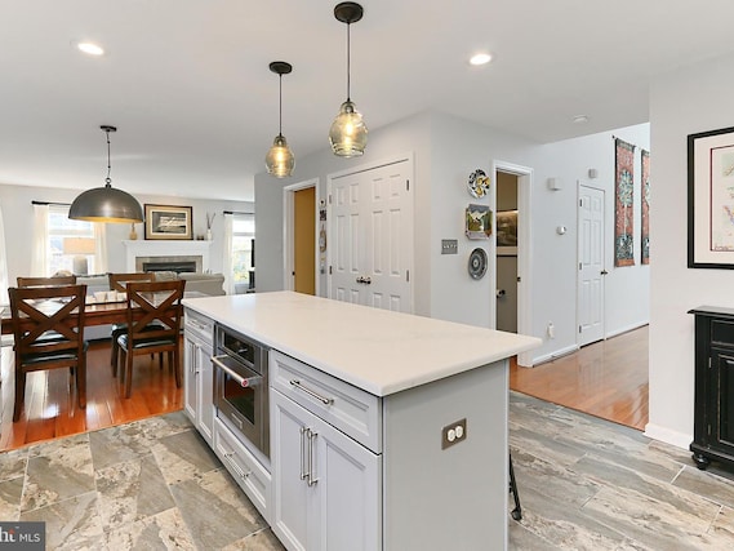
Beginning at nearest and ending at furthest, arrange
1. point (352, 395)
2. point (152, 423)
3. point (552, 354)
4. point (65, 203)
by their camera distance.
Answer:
point (352, 395)
point (152, 423)
point (552, 354)
point (65, 203)

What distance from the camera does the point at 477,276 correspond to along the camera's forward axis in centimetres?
360

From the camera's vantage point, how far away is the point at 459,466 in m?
1.31

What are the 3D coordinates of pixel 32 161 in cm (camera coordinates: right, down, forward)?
(-433, -147, 526)

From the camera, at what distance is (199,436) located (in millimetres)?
2642

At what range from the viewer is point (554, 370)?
398 cm

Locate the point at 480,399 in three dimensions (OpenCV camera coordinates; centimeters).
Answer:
(38, 42, 136)

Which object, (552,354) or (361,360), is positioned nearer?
(361,360)

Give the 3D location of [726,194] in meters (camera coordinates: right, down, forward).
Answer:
(2.03, -0.46, 2.27)

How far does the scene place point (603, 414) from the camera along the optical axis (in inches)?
116

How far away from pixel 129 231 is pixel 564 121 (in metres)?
8.32

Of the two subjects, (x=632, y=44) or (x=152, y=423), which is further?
(x=152, y=423)

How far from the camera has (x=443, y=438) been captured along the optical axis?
1253 millimetres

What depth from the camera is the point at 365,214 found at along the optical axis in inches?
154

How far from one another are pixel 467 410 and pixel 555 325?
3.53m

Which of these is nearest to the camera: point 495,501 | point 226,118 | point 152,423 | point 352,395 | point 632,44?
point 352,395

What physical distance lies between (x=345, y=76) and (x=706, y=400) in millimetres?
2891

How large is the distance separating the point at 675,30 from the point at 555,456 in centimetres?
241

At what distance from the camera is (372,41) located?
224 centimetres

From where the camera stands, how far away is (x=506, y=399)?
1459 mm

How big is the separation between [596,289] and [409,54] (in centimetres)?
402

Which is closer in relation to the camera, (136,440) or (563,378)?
(136,440)

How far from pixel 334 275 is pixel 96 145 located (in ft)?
9.68
